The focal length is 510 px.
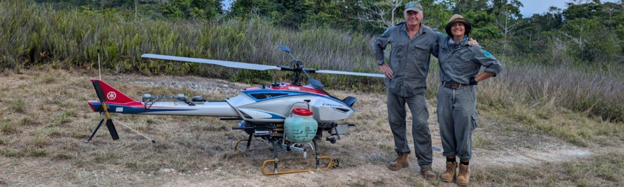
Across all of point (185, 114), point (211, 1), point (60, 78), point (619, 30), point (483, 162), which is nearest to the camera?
point (185, 114)

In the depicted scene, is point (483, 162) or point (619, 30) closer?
point (483, 162)

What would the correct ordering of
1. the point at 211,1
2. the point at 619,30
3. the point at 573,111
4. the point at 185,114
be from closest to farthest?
the point at 185,114 < the point at 573,111 < the point at 211,1 < the point at 619,30

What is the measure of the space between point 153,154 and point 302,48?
267 inches

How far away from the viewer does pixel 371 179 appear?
194 inches

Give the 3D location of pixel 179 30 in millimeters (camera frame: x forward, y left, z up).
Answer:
(11047, 2872, 1369)

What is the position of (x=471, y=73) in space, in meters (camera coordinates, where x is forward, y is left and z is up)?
(4.61, -1.44, 0.18)

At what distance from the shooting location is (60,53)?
9.18m

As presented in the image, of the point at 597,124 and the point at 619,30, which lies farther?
the point at 619,30

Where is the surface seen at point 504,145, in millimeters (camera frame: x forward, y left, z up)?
(6832, -2578, -700)

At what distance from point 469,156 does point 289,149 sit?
5.68 feet

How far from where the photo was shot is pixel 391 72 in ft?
16.1

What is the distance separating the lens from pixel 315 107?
497 cm

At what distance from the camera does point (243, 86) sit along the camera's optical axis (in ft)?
31.1

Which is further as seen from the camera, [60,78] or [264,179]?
[60,78]

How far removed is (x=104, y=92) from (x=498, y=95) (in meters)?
7.32

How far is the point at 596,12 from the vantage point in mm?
26188

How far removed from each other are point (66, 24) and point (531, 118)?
8526mm

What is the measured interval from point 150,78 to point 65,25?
2071 mm

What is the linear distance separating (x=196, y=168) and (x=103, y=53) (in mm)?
5476

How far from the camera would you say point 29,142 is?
5191mm

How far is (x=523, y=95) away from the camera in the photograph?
385 inches

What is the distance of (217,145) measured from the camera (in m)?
5.77
